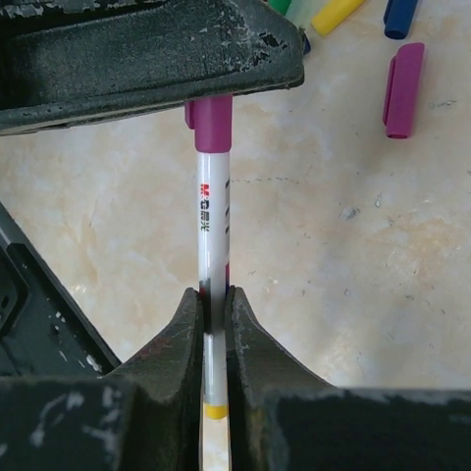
### is the magenta cap located at (405, 66) over 3 centimeters wide
No.

### The length of the magenta cap located at (405, 66) is what?
Roughly 4 centimeters.

### How far does the camera sit from the magenta cap located at (405, 66)?
Roughly 19 centimeters.

